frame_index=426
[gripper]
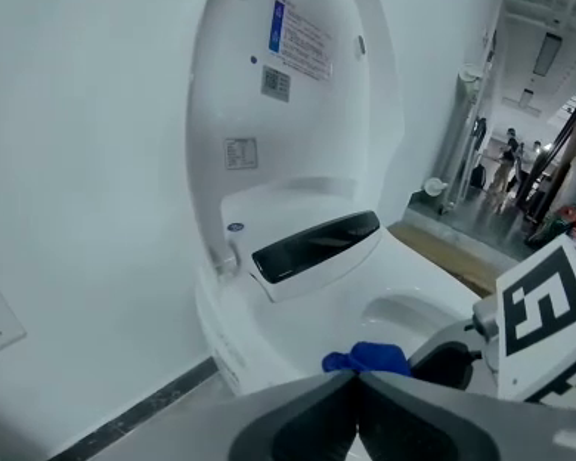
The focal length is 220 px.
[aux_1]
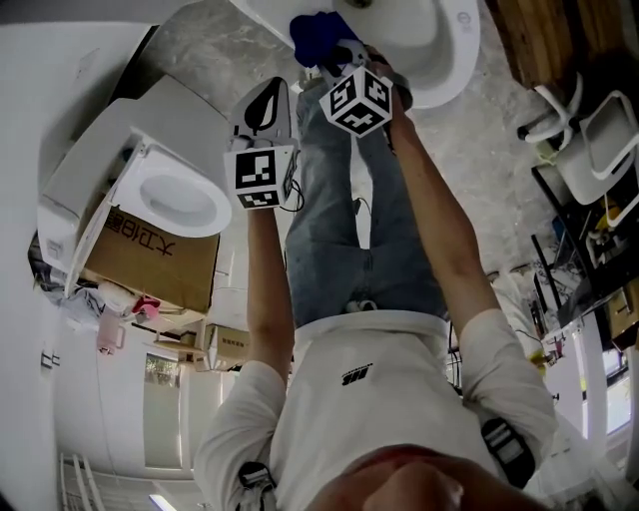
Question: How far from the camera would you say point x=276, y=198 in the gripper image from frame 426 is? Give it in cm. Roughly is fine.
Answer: 34 centimeters

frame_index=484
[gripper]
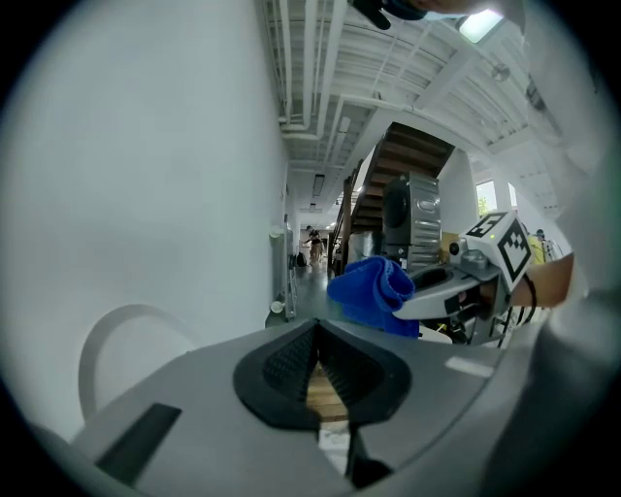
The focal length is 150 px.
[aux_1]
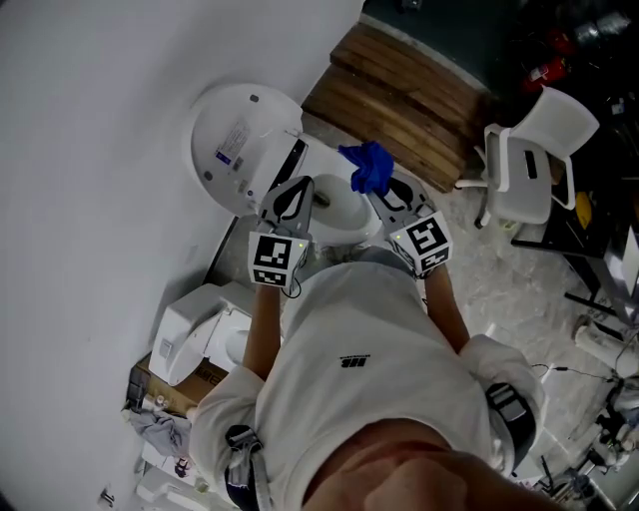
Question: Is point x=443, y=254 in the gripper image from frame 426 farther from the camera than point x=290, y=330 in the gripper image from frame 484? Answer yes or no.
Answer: yes

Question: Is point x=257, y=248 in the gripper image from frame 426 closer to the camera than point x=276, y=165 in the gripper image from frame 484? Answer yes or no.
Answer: yes

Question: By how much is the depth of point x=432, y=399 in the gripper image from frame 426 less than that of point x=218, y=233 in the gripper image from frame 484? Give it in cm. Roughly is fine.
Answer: 52 centimeters

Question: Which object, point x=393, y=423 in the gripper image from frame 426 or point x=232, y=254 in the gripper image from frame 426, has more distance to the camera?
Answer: point x=232, y=254 in the gripper image from frame 426

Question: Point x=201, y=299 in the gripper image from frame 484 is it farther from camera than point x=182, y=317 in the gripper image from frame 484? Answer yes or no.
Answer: yes

